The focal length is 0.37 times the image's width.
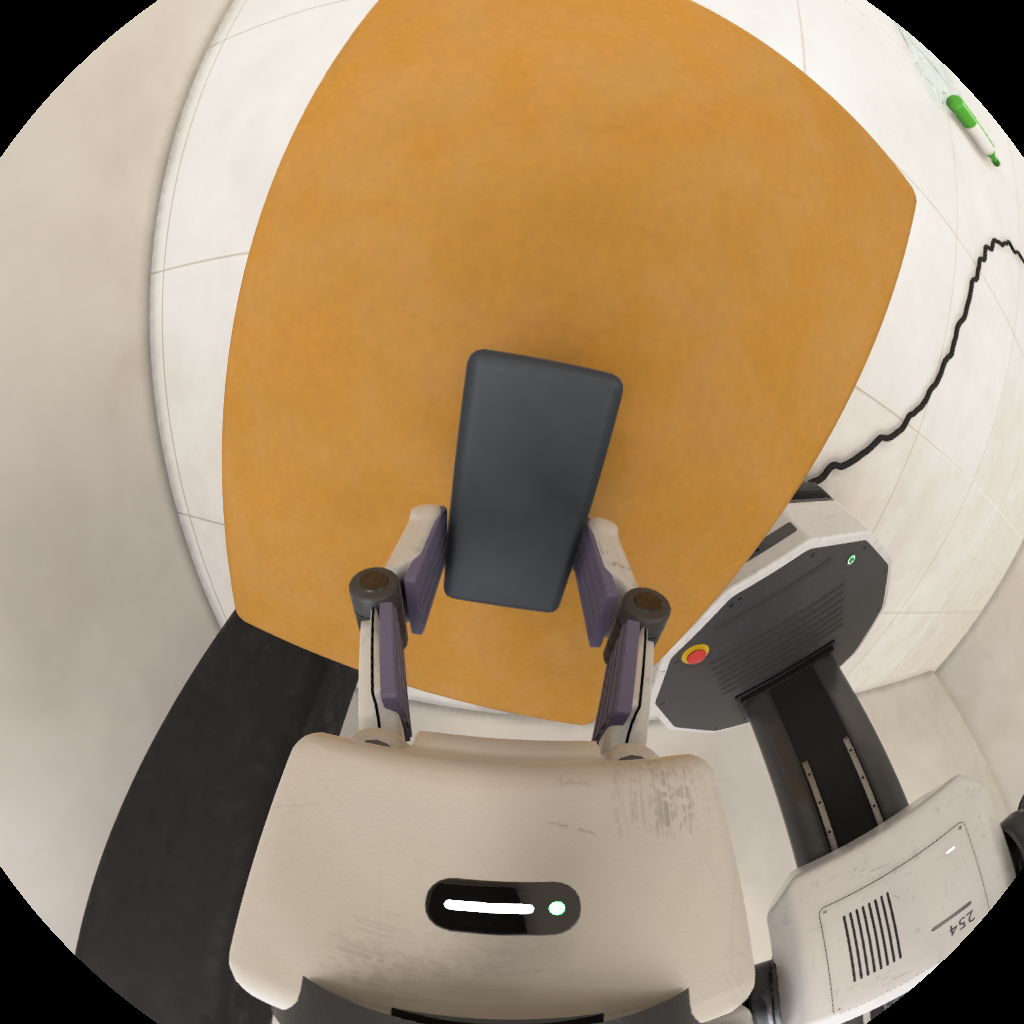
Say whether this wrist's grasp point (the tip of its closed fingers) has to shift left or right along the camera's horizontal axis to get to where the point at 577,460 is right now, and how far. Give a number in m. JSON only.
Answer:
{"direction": "right", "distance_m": 0.021}

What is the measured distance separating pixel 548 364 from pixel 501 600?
9.3 centimetres

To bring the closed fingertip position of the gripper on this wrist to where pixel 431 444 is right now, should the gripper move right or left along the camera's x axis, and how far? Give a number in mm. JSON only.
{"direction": "left", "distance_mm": 40}

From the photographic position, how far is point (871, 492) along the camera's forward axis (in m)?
0.635

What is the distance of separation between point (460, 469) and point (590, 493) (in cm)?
4.4

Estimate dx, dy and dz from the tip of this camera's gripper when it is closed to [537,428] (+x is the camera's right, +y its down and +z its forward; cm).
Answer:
(0.8, -4.2, -2.1)

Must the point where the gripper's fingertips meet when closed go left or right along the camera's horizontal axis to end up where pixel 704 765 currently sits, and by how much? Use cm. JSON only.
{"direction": "right", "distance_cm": 3.2}

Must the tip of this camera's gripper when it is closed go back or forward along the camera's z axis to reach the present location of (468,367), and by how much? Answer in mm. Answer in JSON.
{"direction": "back", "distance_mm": 28}

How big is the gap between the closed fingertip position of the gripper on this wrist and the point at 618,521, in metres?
0.090

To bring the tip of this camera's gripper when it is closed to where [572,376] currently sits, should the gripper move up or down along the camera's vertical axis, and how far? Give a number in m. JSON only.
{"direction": "up", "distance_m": 0.057}

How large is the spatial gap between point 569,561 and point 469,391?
72 millimetres

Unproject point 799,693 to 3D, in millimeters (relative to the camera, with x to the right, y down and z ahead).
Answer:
(547, 346, 508)

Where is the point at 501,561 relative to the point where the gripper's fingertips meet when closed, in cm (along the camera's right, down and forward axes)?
(-0.4, 0.2, 0.5)

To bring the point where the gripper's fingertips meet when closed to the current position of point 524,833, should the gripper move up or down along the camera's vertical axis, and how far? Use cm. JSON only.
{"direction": "down", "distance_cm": 2.7}

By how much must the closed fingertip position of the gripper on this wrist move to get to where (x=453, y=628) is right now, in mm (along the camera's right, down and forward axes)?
(-40, 64, 112)

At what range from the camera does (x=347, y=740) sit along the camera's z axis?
0.158ft

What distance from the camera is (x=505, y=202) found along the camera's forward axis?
0.123m

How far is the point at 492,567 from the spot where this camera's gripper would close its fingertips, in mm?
11

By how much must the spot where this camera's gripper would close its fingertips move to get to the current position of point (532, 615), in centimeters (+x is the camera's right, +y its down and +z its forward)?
(1.3, 5.1, 10.4)

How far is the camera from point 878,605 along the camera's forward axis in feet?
1.581
